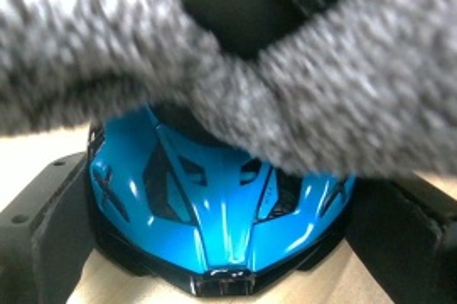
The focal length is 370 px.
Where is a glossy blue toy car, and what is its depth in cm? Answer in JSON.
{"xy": [209, 222], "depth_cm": 7.6}
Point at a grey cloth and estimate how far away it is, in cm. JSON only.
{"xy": [388, 80], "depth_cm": 4.9}
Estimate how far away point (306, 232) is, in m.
0.077
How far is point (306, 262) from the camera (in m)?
0.091
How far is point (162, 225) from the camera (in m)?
0.077
